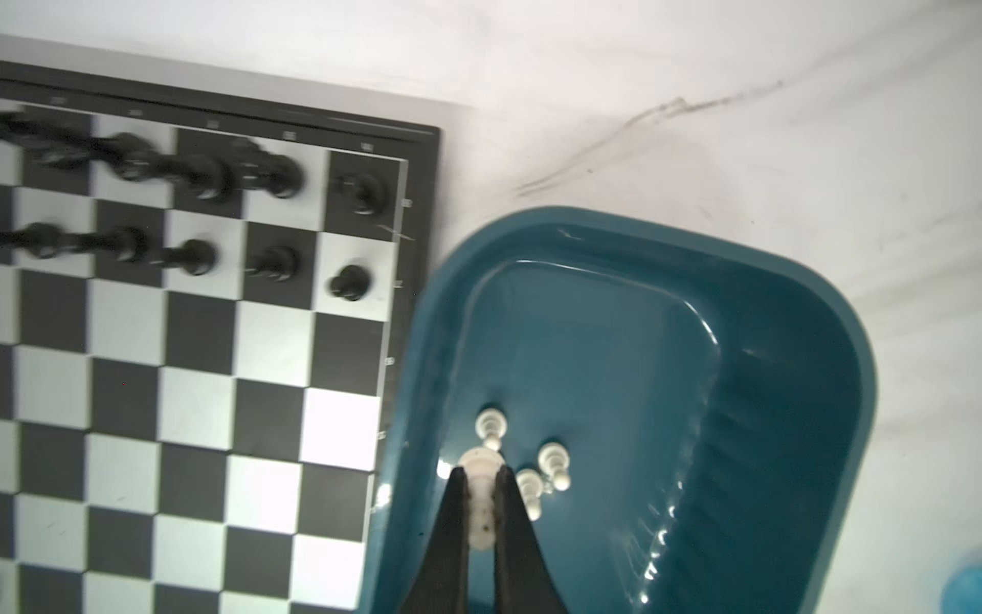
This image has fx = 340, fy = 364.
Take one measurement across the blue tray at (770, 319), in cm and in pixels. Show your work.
Physical size: about 16.3 cm
Edges: (398, 396), (852, 489)
Size in pixels = sqrt((852 - 398)^2 + (489 - 396)^2) = 463 px
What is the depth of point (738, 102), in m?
0.173
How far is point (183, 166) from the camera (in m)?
0.142
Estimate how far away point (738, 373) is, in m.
0.170
